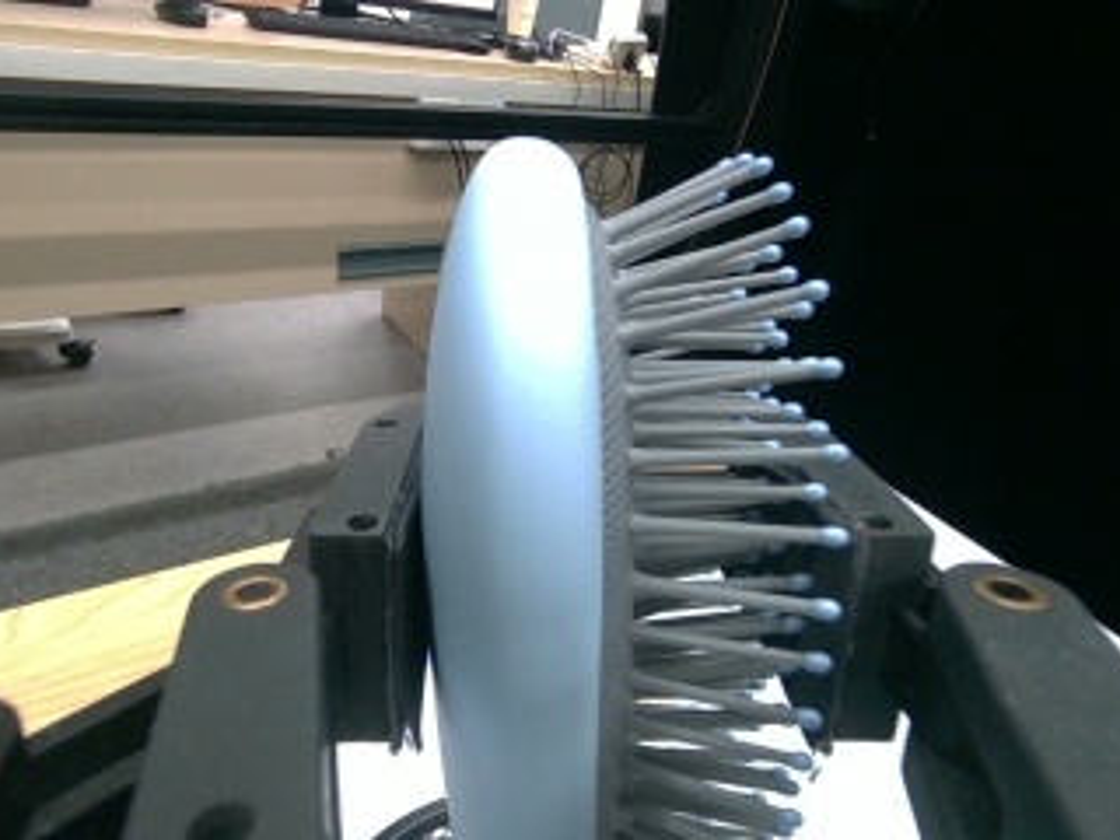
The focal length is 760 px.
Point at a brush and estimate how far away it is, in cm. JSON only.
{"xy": [617, 446], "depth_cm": 7.7}
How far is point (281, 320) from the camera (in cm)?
198.0
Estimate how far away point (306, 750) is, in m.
0.054
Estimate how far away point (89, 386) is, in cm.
158.8
